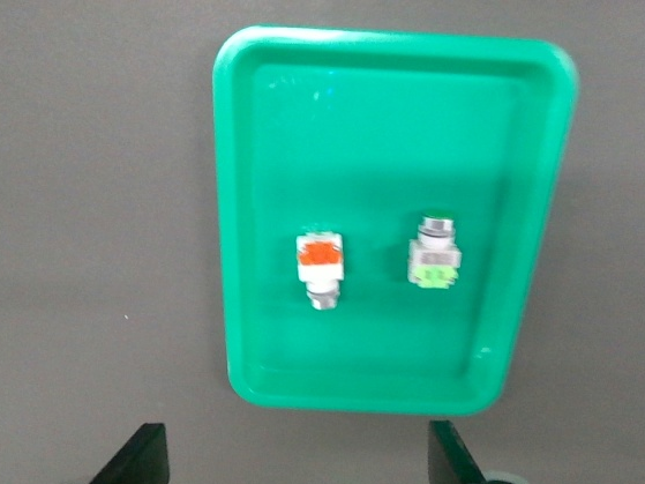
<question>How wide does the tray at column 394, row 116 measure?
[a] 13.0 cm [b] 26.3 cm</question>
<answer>b</answer>
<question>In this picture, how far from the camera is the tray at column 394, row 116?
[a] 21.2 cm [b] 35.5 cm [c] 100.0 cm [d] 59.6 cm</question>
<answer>b</answer>
